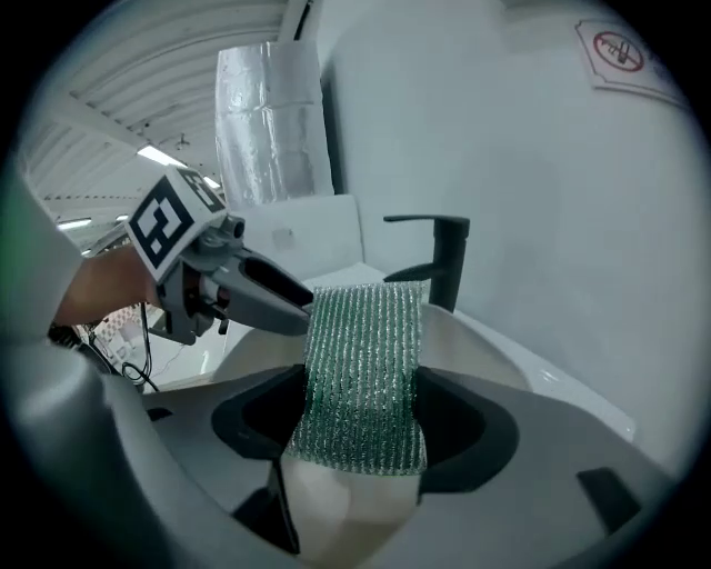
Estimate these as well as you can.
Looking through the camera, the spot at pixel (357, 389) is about 8.2 centimetres away.
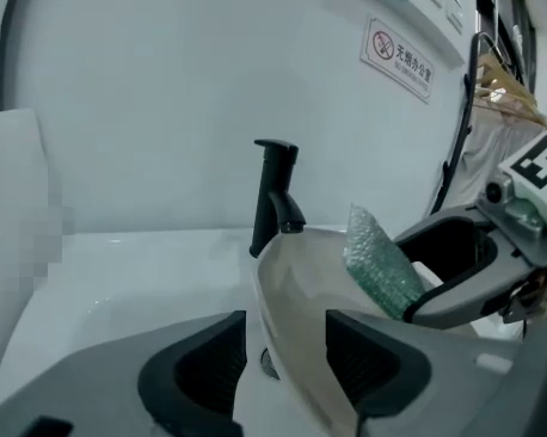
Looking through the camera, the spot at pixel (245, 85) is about 25.5 centimetres away.
